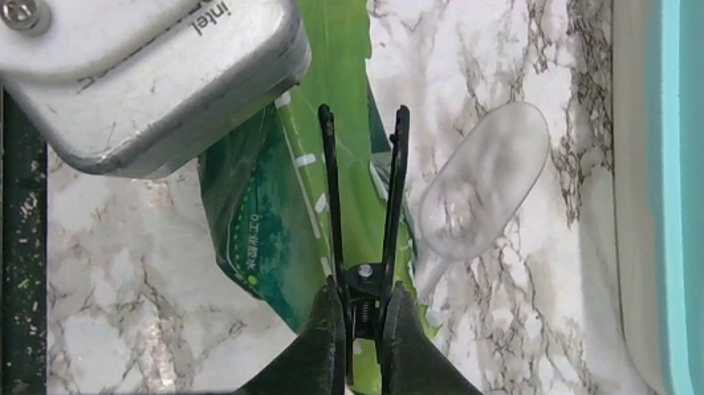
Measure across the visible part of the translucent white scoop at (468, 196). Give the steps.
Real size ≈ 6.6 cm
Edges: (437, 174), (506, 223)
Apparent size = √((506 - 437)² + (223 - 174)²) = 85 px
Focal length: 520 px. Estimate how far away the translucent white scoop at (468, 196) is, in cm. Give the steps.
Distance from the camera = focal length × real size / apparent size = 520 × 6.6 / 85 = 40.4 cm
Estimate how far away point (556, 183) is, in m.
0.41
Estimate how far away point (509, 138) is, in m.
0.40
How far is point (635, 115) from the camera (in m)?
0.37
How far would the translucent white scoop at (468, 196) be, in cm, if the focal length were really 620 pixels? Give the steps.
Distance from the camera = focal length × real size / apparent size = 620 × 6.6 / 85 = 48.1 cm
